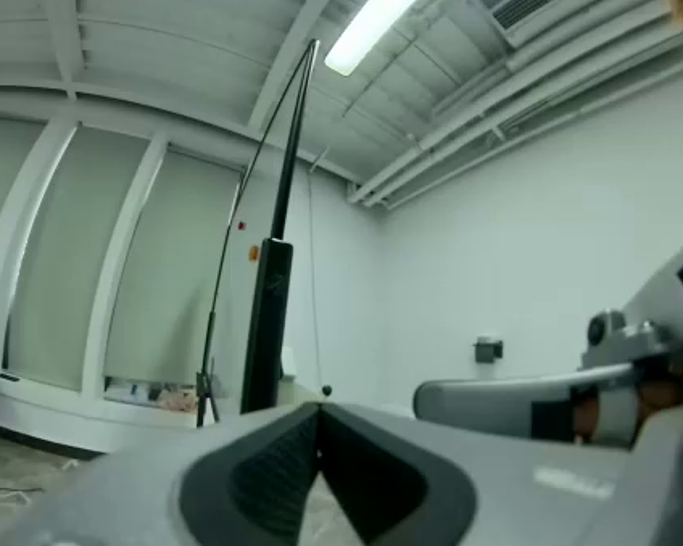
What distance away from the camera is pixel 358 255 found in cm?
218.4

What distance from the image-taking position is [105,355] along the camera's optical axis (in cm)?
100.2

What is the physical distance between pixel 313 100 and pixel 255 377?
194.1 cm

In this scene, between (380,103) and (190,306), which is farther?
(380,103)

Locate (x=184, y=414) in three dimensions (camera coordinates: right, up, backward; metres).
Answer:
(-0.924, -0.858, -1.129)

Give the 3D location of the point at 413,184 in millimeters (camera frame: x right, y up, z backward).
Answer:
(675, 823, -2191)

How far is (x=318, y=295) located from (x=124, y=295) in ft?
4.483

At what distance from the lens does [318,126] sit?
70.87 inches

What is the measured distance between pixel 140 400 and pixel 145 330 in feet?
1.453

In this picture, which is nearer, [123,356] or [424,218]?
[123,356]

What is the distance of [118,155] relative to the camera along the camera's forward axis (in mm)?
1258

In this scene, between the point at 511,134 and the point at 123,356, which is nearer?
the point at 123,356

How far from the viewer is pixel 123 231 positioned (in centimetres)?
112.5

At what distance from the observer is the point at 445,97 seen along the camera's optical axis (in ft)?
4.845

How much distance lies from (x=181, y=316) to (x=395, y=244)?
1.865m

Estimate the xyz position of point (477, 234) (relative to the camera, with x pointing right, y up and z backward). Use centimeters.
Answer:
(95.4, 27.4, -161.5)

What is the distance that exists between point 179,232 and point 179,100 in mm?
1001

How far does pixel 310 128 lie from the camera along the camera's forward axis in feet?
5.966

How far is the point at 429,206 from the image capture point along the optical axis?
203.1cm

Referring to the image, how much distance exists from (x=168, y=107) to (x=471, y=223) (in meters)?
2.355

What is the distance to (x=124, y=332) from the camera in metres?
1.112
